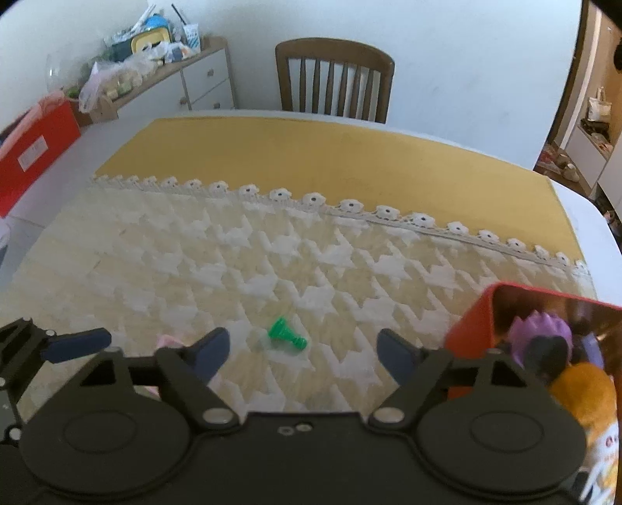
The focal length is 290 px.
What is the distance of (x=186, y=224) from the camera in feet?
0.865

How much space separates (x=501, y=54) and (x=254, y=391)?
3.729ft

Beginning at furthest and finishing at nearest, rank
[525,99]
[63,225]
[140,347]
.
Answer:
[525,99]
[63,225]
[140,347]

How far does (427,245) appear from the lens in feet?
0.778

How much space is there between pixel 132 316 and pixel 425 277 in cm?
24.2

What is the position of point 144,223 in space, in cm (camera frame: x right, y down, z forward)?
(-16.8, -4.4, 26.9)

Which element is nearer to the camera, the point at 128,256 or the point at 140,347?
the point at 140,347

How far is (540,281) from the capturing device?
208 millimetres

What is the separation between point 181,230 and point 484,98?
107.2 centimetres

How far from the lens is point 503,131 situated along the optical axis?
82.4 cm

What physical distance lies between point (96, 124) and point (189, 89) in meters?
0.352

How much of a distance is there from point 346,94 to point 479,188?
0.771m

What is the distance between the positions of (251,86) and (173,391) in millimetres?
1189

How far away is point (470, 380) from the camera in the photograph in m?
0.076

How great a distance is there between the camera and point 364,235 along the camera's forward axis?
24.6cm

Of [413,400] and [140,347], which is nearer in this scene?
[413,400]

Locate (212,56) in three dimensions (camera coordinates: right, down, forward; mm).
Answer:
(-323, -730, 775)

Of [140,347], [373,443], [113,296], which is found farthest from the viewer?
[113,296]

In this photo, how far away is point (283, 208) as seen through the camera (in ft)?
0.885

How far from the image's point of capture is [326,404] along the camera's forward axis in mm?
166

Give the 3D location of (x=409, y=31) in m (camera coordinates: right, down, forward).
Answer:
(0.343, -0.765, 0.666)

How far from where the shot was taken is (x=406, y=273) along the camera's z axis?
0.222 metres

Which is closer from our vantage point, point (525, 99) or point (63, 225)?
point (63, 225)
